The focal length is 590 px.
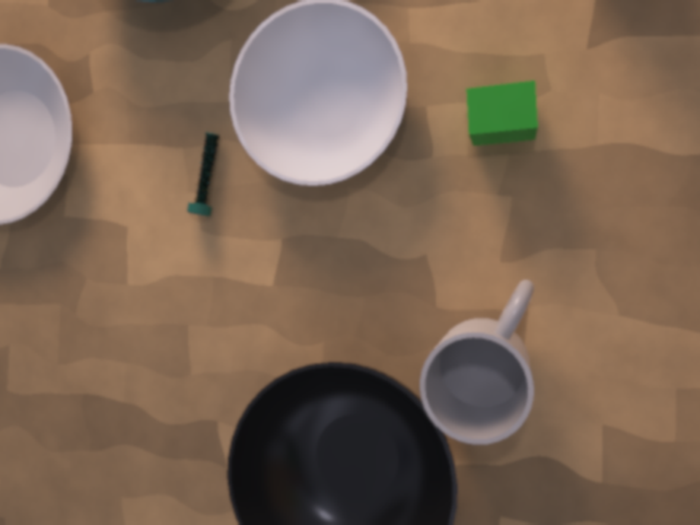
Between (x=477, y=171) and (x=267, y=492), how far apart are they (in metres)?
0.281

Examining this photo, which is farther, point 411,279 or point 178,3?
point 178,3

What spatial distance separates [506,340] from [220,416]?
0.813 ft

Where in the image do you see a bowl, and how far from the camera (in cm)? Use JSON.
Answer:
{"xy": [340, 452], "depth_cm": 44.5}

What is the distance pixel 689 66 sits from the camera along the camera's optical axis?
38.2 cm

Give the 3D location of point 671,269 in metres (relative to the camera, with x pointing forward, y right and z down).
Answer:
(0.386, 0.216, 0.004)

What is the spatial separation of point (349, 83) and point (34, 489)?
0.437m

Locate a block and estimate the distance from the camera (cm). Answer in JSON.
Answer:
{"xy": [502, 113], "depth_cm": 37.5}

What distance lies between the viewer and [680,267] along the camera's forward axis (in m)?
0.384

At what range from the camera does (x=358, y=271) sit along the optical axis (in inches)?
17.49

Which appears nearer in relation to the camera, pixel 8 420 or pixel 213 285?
pixel 213 285

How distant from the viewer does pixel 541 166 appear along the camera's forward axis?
40.8 centimetres

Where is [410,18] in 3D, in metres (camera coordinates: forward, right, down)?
(0.432, 0.045, -0.180)

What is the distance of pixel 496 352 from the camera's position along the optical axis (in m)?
0.413

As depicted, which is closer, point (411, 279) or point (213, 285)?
point (411, 279)

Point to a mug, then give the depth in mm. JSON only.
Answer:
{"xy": [481, 376], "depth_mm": 416}

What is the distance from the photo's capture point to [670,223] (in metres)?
0.386

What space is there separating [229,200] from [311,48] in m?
0.133

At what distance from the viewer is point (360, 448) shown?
0.441 metres

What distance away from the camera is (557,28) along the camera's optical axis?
0.404m

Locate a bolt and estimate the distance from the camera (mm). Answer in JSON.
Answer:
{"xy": [204, 177], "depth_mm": 464}
